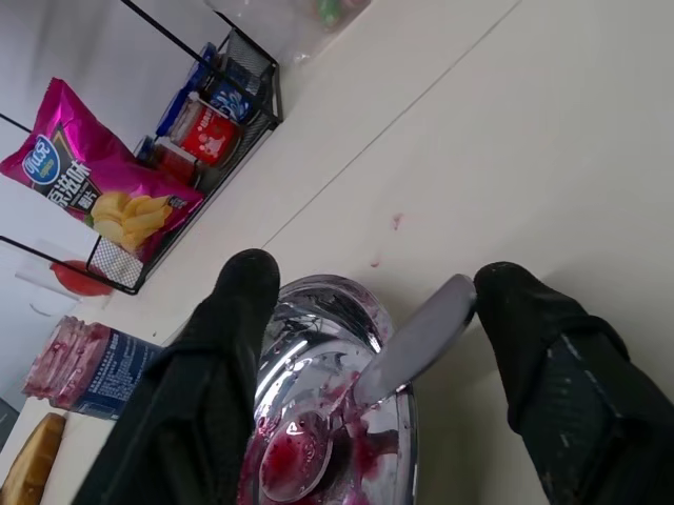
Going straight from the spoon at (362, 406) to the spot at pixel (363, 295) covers 1.4 inches.
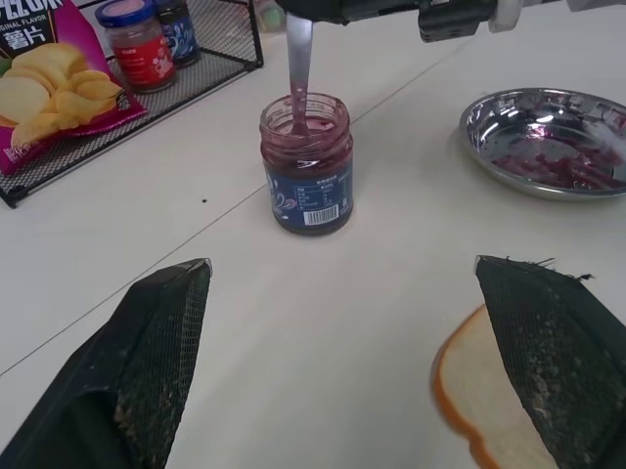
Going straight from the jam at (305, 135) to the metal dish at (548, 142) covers 8.5 inches.
